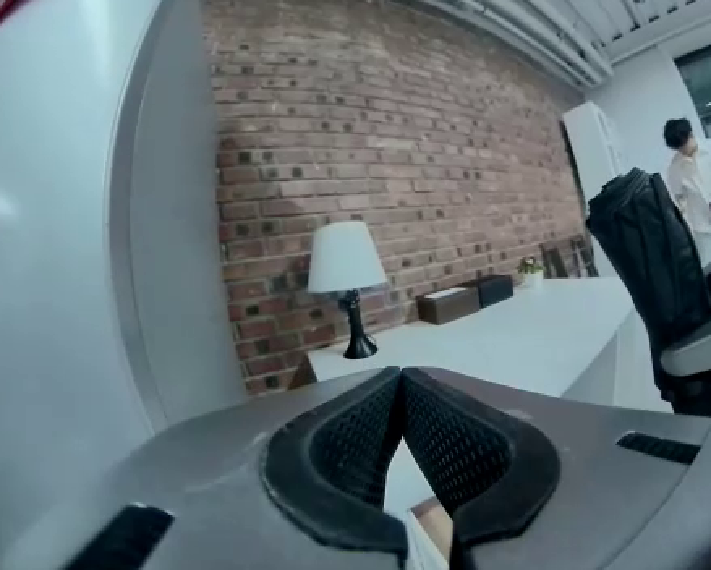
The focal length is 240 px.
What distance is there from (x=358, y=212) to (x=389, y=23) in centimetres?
101.1

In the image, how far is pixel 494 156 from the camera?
1.00 m

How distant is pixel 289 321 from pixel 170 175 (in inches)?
21.58

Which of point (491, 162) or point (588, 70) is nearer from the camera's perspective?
point (491, 162)

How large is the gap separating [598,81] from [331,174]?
9.639 feet

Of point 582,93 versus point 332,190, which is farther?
point 582,93

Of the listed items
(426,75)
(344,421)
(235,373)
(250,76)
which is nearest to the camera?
(344,421)

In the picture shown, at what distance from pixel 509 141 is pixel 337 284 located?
1.26 meters

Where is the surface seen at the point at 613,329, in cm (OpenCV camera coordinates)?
(62.1, 13.8, 41.4)

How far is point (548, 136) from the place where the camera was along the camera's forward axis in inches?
46.39

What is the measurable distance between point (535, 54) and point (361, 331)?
246.4cm

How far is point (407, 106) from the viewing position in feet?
2.75

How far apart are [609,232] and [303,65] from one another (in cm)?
104.2

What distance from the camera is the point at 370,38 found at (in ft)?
2.51

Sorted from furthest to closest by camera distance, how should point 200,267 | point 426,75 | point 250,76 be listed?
point 426,75, point 250,76, point 200,267

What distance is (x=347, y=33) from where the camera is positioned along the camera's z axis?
732 mm

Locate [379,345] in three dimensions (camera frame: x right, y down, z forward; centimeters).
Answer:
(6.9, 17.9, 71.8)

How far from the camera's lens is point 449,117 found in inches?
35.77

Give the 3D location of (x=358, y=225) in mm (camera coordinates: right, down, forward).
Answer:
(6, -149, 610)

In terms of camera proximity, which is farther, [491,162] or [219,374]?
[491,162]

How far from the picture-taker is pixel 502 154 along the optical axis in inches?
40.26

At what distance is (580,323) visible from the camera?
50.4 centimetres

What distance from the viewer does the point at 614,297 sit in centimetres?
56.6
